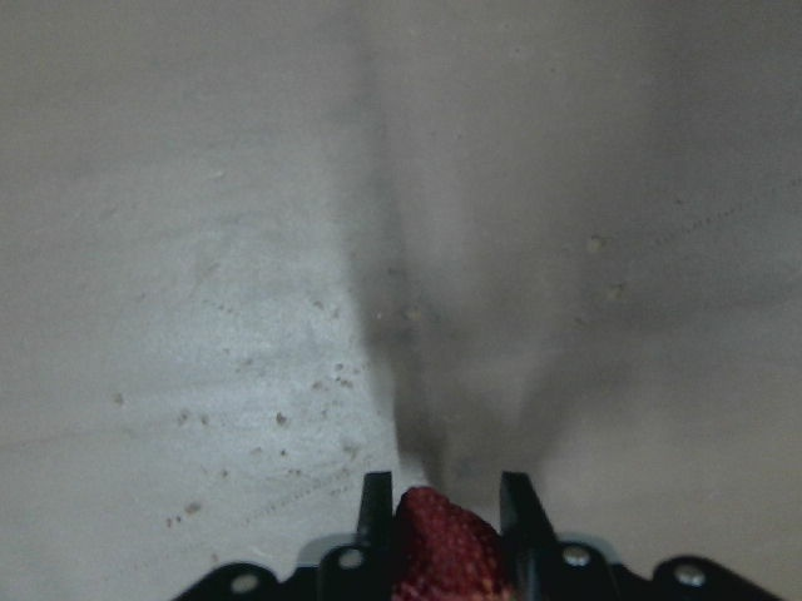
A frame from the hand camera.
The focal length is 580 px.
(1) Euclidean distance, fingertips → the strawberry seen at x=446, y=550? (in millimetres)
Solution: 25mm.
